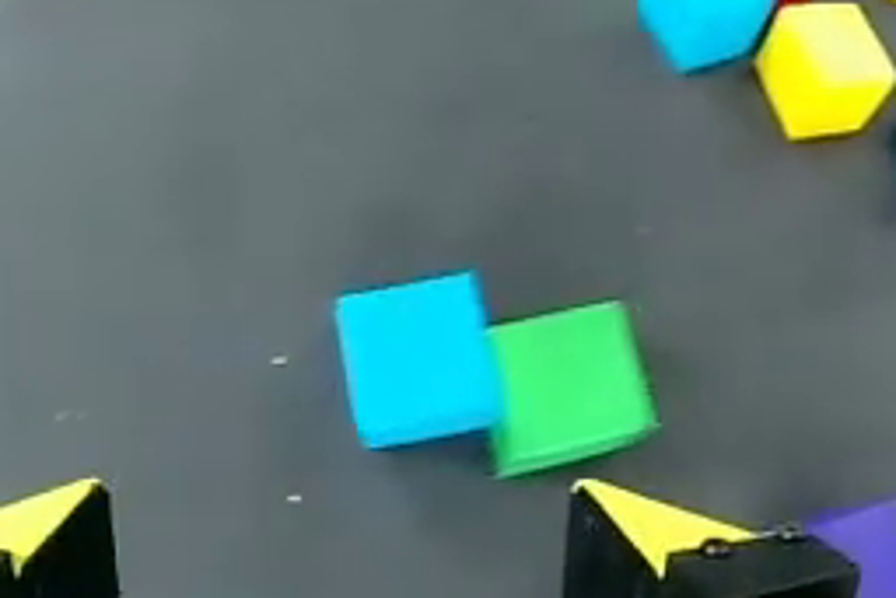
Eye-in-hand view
Which vertical direction in the frame gets the yellow cube at (820, 64) over to the green cube at (572, 375)? -> down
To place the green cube at (572, 375) at the yellow cube at (820, 64), which direction across the image would it travel, left or right? -> right
As seen in the frame, should the yellow cube at (820, 64) be carried up or down to reach the blue cube at (418, 340)? -> down
Which side of the image would the blue cube at (418, 340) move toward on its way to the green cube at (572, 375), the left or the right? -> right
